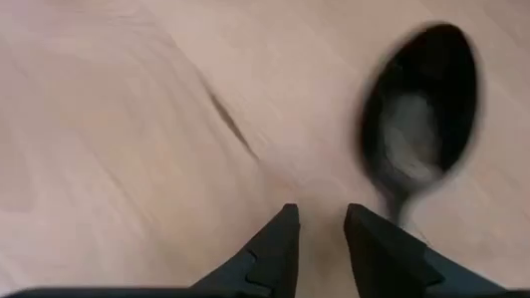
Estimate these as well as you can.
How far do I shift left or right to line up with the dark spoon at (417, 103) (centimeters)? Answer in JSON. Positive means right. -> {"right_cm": 3.1}
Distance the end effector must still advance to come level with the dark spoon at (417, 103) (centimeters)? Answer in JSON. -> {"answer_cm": 1.6}
